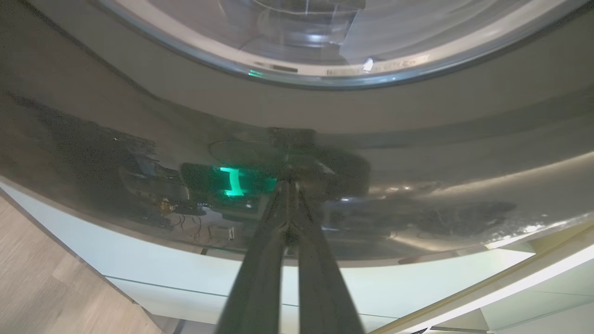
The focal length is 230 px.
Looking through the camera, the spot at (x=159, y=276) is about 0.524 meters away.
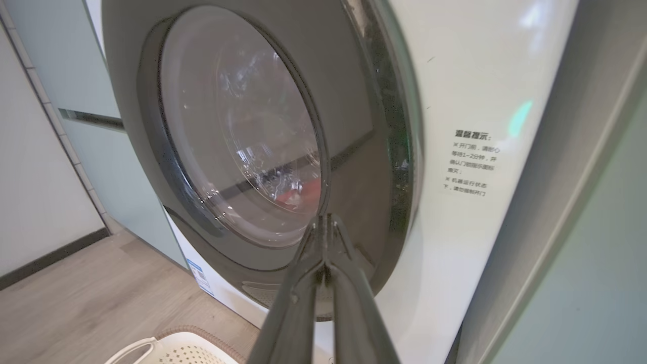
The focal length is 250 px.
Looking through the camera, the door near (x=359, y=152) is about 0.171 meters away.
